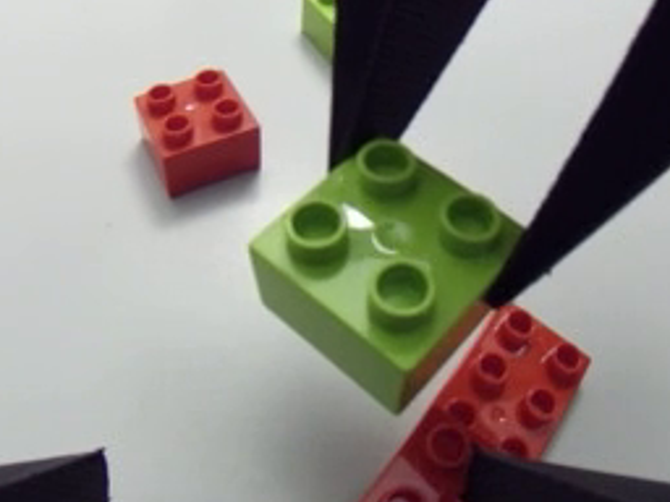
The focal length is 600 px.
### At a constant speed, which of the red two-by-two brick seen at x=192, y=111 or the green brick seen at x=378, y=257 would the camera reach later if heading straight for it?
the red two-by-two brick

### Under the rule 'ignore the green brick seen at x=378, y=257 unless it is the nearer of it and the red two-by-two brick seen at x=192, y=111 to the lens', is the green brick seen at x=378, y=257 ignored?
no

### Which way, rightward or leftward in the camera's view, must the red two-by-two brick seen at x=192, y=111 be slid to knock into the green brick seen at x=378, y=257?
rightward

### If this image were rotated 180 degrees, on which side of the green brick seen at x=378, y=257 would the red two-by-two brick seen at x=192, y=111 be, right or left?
right

